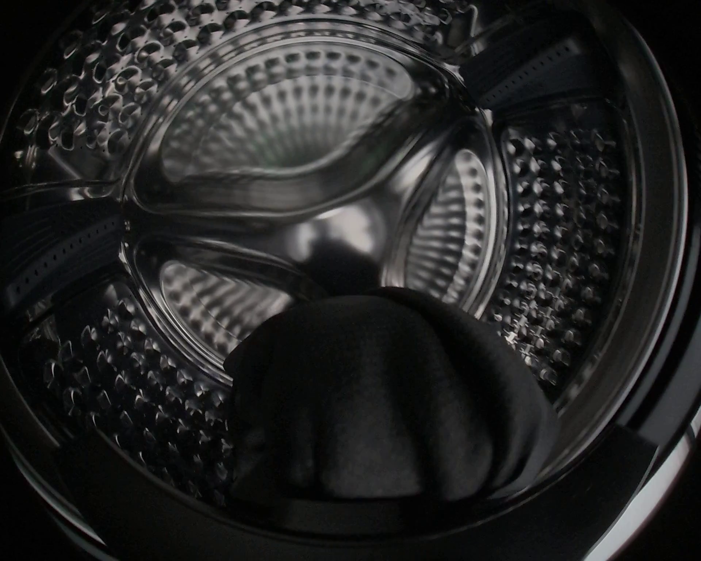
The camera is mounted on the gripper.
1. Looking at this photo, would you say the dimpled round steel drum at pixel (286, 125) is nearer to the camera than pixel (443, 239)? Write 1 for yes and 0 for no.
1
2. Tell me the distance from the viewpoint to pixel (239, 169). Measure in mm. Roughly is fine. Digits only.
141
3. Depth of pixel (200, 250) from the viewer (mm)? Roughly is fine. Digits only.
162
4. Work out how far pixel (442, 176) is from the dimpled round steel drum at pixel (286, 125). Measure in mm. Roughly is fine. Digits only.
180
